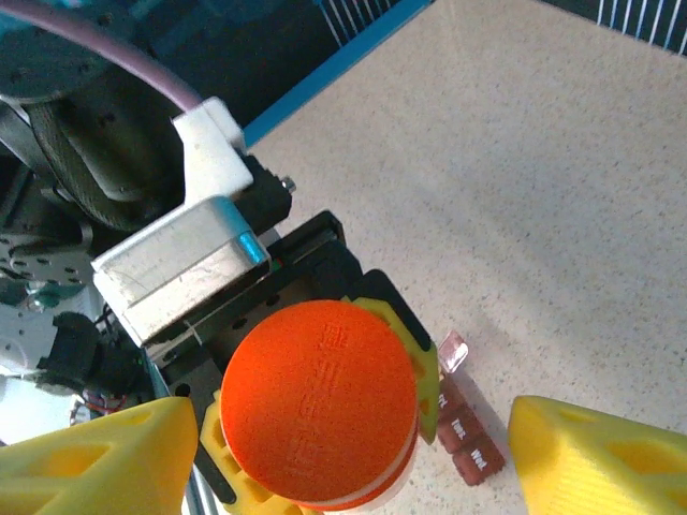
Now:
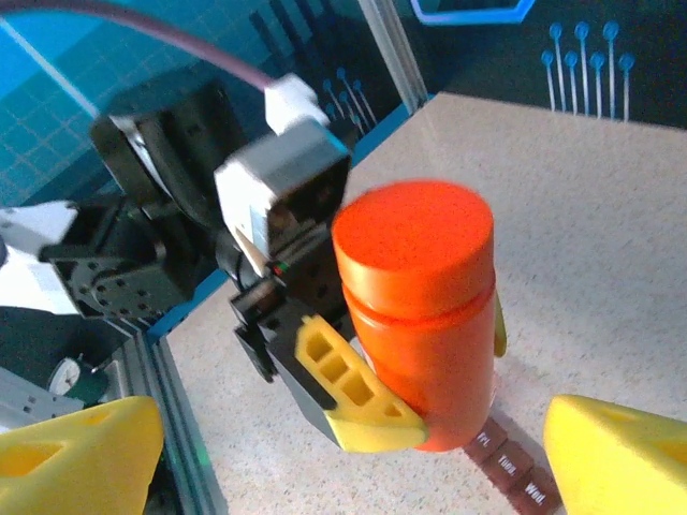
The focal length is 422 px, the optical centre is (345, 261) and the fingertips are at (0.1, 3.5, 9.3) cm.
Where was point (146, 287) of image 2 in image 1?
[72, 265]
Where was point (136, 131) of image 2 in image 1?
[23, 112]
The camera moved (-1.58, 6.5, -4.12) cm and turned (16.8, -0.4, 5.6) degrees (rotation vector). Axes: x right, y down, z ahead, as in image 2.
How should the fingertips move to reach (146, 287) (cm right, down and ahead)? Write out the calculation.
In image 1: (72, 265)
Lens distortion: small
With the camera's turn undone = (72, 265) rotated by (-16.8, 0.4, -5.6) degrees = (69, 421)
Shift in y = 421 − 287 = 134 px
Pixels from centre = 421 − 261 = 160 px
Depth = (focal length × move down − pixels from centre × move ahead) ÷ shift = (422 × 6.5 − 160 × (-4.12)) ÷ 134 = (2743 − (-659.2)) ÷ 134 = 3402.2 ÷ 134 = 25.4 cm
Right of the camera = (x − centre x) × depth ÷ focal length = (146 − 345) × 25.4 ÷ 422 = -12.0 cm
Down from the camera = (y − centre y) × depth ÷ focal length = (287 − 261) × 25.4 ÷ 422 = 1.6 cm
Offset = (right, down, depth) − fingertips = (-12.0, 1.6, 25.4) − (0.1, 3.5, 9.3) = (-12.1, -1.9, 16.1) cm
If I closed now, would that point be between the fingertips? no
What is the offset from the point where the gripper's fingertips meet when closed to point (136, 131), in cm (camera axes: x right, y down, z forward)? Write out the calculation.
In image 1: (23, 112)
Lens distortion: small
With the camera's turn undone = (23, 112) rotated by (-16.8, 0.4, -5.6) degrees = (36, 271)
Shift in y = 271 − 131 = 140 px
Pixels from centre = 271 − 261 = 10 px
Depth = (focal length × move down − pixels from centre × move ahead) ÷ shift = (422 × 6.5 − 10 × (-4.12)) ÷ 140 = (2743 − (-41.2)) ÷ 140 = 2784.2 ÷ 140 = 19.9 cm
Right of the camera = (x − centre x) × depth ÷ focal length = (136 − 345) × 19.9 ÷ 422 = -9.9 cm
Down from the camera = (y − centre y) × depth ÷ focal length = (131 − 261) × 19.9 ÷ 422 = -6.1 cm
Offset = (right, down, depth) − fingertips = (-9.9, -6.1, 19.9) − (0.1, 3.5, 9.3) = (-10.0, -9.6, 10.6) cm
If I closed now, would that point be between the fingertips? no
